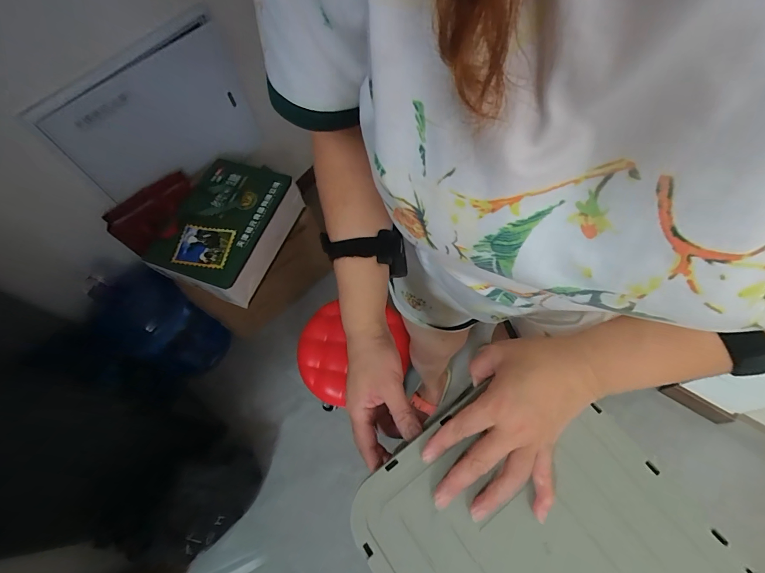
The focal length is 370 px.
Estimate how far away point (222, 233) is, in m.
0.966
